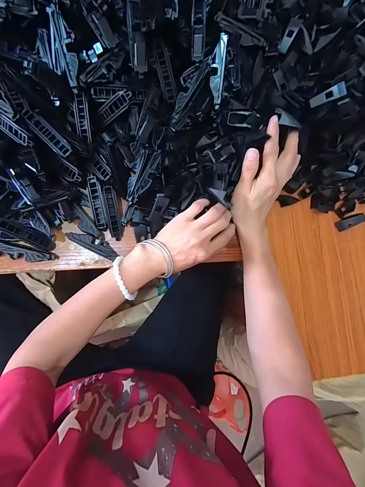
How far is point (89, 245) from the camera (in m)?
0.320
